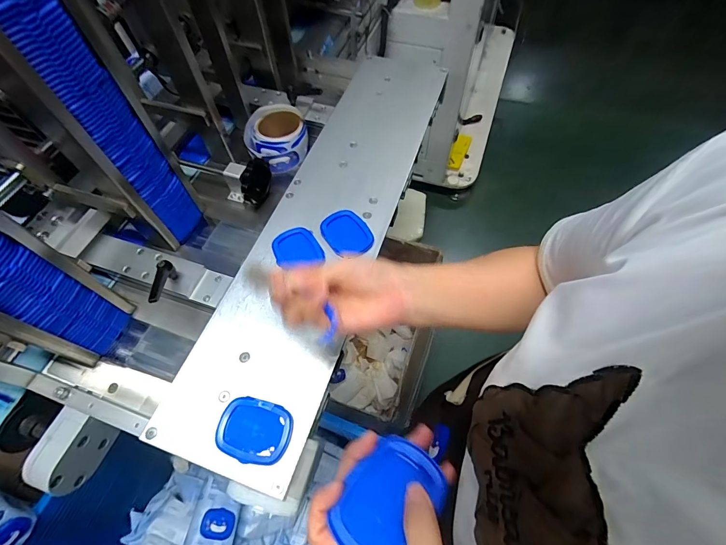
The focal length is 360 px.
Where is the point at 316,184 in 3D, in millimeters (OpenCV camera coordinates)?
(-74, -142, 577)

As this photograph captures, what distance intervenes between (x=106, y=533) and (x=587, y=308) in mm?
1309

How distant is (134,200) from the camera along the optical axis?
48.0 centimetres

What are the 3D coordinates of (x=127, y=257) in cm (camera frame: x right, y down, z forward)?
(-34.0, -2.2, 51.5)

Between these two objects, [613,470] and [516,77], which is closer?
[613,470]

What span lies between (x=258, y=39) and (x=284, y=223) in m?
0.386

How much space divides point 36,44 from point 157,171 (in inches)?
7.28

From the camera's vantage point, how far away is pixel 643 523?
172 millimetres

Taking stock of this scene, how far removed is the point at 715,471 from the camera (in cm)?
15.7

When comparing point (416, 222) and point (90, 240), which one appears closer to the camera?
point (90, 240)

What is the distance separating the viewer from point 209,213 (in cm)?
62.6

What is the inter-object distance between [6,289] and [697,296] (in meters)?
0.563

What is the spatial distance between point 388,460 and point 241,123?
2.212 ft

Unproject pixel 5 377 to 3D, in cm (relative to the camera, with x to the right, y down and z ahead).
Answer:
(-41.9, 12.3, 41.9)

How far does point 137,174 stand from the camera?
1.545 ft

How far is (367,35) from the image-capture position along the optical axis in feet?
3.415

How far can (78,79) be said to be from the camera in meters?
0.370

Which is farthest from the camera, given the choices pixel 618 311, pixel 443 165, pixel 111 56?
pixel 443 165

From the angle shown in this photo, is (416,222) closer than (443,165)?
Yes

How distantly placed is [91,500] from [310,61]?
1.289 meters

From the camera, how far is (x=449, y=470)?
0.855ft

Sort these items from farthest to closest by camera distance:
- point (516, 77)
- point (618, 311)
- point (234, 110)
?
point (516, 77)
point (234, 110)
point (618, 311)

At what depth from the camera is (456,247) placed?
1711mm
